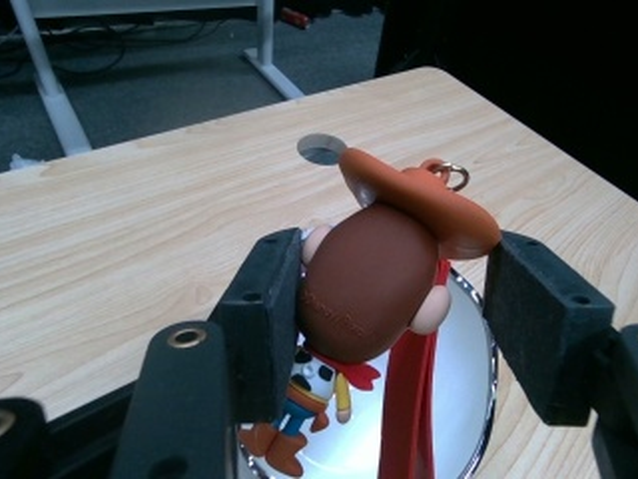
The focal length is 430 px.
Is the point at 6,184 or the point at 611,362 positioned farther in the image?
the point at 6,184

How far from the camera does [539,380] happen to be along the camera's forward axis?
0.073 meters

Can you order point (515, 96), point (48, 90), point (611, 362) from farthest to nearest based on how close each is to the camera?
point (48, 90), point (515, 96), point (611, 362)

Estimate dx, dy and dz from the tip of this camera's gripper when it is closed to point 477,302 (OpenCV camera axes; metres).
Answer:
(0.058, 0.023, 0.092)

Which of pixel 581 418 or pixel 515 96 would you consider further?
pixel 515 96

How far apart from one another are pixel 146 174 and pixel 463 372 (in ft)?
0.952

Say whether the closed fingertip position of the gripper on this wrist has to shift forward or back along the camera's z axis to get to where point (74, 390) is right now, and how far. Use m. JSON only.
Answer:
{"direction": "forward", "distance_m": 0.136}

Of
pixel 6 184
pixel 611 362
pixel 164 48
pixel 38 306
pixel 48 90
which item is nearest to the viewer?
pixel 611 362

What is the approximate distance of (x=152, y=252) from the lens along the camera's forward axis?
31.6cm

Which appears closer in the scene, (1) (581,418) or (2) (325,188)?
(1) (581,418)

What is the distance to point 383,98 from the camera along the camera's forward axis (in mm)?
492

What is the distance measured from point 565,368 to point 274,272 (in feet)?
0.167

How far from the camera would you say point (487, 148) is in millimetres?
453

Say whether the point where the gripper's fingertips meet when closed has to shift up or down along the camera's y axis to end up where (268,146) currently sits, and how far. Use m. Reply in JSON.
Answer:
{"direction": "up", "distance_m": 0.094}

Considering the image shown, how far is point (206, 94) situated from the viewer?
64.64 inches

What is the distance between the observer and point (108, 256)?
0.310 meters

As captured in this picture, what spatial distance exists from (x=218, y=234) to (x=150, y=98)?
56.77 inches

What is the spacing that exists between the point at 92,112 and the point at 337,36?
1184 mm

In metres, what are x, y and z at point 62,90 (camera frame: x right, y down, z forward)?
(-0.835, -0.487, 1.480)

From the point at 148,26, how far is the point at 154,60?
11.80 inches

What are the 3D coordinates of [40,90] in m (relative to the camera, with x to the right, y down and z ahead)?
(-0.888, -0.477, 1.455)

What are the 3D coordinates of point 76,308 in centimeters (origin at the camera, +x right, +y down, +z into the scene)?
(-15.0, 4.3, 28.1)

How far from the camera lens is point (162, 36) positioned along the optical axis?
1.894 m

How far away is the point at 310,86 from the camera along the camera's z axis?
176.1 cm

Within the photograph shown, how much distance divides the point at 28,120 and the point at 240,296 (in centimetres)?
169.0

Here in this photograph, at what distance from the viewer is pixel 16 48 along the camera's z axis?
1701mm

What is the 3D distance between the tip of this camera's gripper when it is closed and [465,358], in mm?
124
